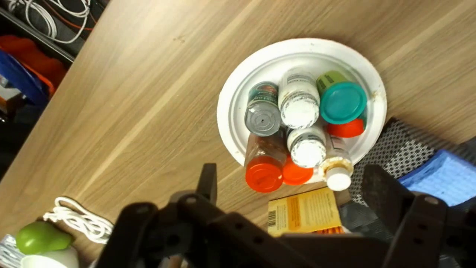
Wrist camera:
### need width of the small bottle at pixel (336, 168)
about 35 millimeters

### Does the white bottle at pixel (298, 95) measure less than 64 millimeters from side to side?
yep

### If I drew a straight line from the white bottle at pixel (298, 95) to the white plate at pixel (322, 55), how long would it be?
about 66 millimeters

